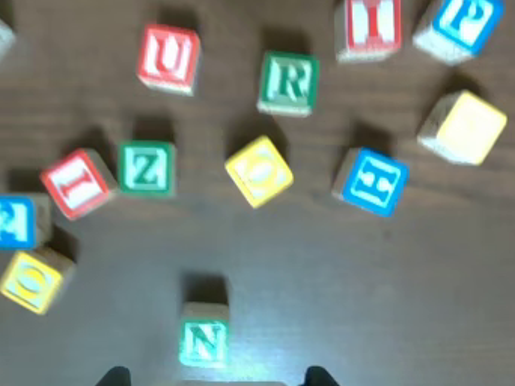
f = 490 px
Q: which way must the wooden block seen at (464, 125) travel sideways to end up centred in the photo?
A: Left.
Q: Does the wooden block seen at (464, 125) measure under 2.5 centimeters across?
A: No.
